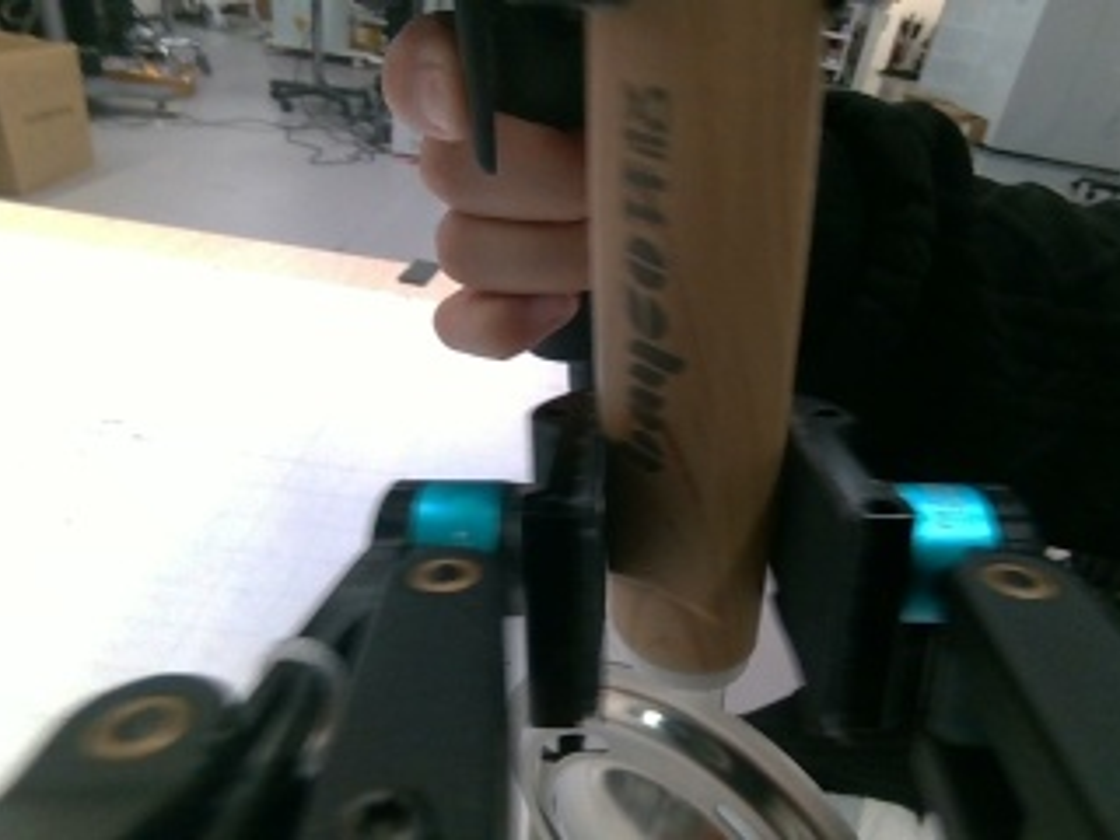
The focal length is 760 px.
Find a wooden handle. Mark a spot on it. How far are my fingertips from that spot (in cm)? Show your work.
Where the fingertips would meet: at (674, 469), depth ≈ 11.4 cm
Wooden handle: at (705, 64), depth ≈ 7.2 cm
Forward = object depth − fingertip depth = 7.2 − 11.4 = -4.2 cm
Right of the fingertips ≈ -0.1 cm
Down from the fingertips ≈ -4.1 cm
Straight-line distance = √(forward² + right² + down²) = √((-4.2)² + (-0.1)² + (-4.1)²) = 5.9 cm
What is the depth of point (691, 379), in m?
0.084
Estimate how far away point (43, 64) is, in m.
2.156
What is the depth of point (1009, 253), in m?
0.265
